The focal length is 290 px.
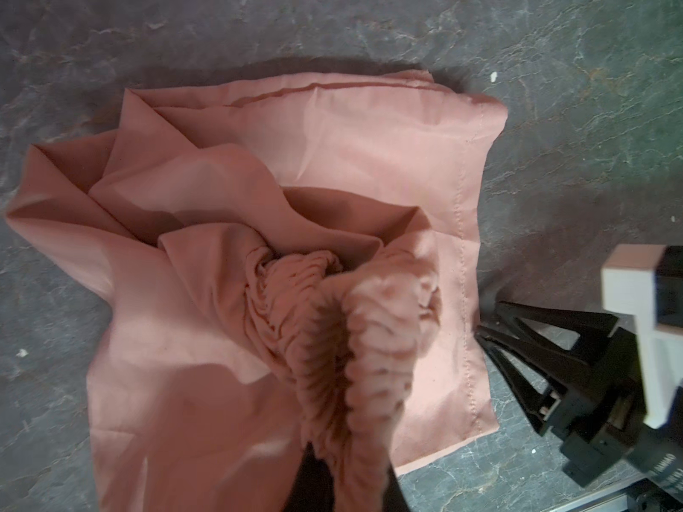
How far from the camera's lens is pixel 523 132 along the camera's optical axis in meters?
0.246

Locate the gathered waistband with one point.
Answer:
(336, 319)

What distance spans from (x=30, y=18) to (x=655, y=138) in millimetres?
502

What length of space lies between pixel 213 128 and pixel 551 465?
1.458 ft

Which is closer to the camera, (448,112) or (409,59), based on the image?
(448,112)

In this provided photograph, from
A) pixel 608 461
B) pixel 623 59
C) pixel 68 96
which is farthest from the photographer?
pixel 623 59

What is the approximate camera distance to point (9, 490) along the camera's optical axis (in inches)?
9.18

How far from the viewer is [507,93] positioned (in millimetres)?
239

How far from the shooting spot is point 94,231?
0.160m

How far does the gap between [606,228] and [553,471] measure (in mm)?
249

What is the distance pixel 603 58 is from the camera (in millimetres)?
246

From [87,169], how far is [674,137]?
0.484 m

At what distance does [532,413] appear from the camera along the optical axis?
0.212m

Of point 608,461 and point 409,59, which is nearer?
point 608,461

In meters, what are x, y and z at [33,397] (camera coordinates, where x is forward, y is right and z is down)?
(0.224, -0.237, 0.102)

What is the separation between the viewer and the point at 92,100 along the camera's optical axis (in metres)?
0.198

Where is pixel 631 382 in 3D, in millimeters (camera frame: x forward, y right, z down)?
(175, 177, 72)

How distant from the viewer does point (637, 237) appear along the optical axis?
0.922 ft
